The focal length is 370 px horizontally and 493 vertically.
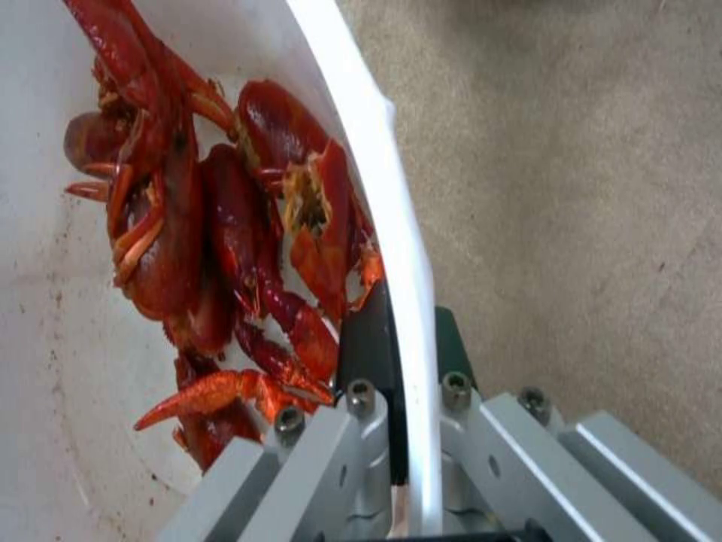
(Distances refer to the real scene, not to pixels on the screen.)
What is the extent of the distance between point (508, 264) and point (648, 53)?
0.317m

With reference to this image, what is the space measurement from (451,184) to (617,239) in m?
0.283

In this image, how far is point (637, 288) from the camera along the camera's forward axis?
0.582m

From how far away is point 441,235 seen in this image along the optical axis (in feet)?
2.423

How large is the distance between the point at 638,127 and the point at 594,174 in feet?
0.247

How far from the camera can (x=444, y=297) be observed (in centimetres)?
74.9

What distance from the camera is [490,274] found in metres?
0.695

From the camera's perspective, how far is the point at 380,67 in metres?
0.749

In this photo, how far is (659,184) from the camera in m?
0.552

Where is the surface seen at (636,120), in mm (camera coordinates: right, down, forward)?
(421, -179, 563)

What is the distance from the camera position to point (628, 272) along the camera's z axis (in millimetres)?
584

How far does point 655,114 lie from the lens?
55.2 centimetres

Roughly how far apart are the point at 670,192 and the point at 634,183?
4.6 cm

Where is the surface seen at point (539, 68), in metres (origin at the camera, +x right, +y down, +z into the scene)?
(0.304, -0.265, 0.629)

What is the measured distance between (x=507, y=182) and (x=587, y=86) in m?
0.163

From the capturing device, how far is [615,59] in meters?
0.575

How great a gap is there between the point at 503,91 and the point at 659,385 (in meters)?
0.441

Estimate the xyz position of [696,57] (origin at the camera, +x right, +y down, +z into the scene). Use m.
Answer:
(0.481, -0.235, 0.529)
